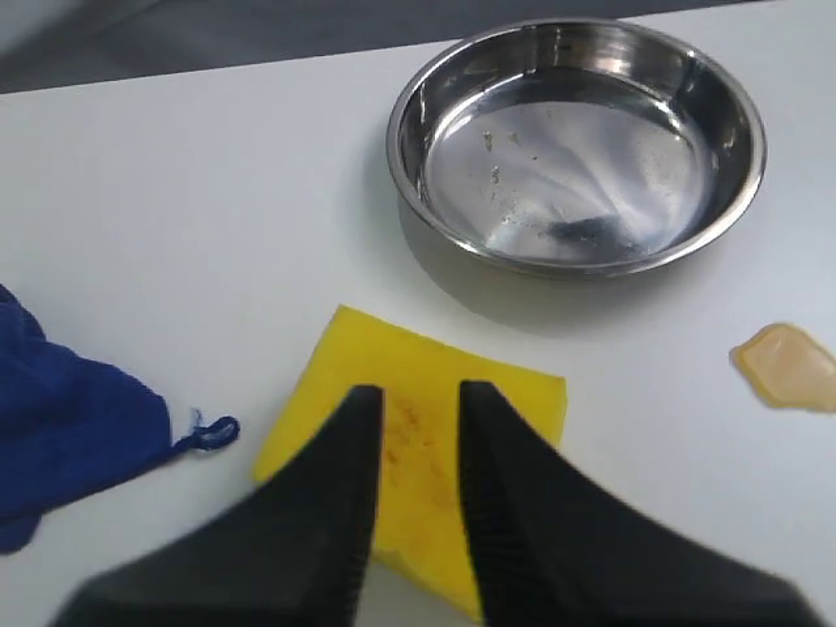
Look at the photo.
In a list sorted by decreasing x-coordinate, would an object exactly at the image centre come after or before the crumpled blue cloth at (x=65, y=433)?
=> Before.
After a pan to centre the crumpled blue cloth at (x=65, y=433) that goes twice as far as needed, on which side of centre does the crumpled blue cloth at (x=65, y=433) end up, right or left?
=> Right.
